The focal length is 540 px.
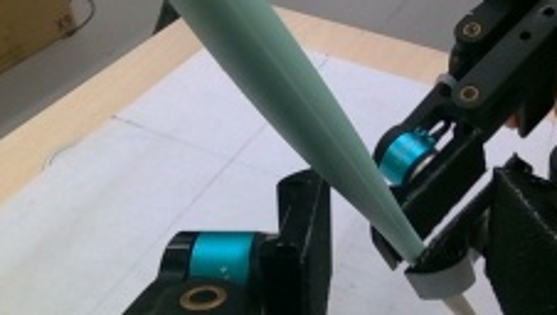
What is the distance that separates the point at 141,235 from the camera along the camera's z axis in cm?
42.2

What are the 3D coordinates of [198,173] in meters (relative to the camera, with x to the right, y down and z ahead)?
(-0.065, 0.014, 0.468)

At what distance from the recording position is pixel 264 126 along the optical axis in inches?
20.13

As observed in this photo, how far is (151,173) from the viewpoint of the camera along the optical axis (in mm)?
470

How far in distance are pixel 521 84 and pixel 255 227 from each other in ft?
0.975

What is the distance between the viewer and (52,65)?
177.0 centimetres

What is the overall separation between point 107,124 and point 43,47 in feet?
4.763

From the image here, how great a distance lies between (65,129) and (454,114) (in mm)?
457

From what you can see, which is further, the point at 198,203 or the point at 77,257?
the point at 198,203

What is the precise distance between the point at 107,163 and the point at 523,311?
0.439 m

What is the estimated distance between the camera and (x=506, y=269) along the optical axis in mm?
92

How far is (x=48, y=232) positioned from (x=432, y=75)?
40.3 centimetres

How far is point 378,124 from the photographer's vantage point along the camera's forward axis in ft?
1.675

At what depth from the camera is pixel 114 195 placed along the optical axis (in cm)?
45.4

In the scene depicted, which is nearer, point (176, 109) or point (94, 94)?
point (176, 109)

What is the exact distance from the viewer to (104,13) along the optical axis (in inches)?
78.68

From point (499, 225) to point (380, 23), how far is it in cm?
189.2

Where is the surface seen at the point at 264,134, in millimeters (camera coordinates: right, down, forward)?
(-10, -21, 503)

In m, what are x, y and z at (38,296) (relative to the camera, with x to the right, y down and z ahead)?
(-0.160, 0.095, 0.384)

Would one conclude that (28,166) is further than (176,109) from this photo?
No

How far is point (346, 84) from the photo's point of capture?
560mm

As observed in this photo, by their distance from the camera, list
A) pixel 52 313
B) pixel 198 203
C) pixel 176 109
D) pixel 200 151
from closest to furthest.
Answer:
pixel 52 313
pixel 198 203
pixel 200 151
pixel 176 109

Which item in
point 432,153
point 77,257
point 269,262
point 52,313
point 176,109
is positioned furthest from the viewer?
point 176,109
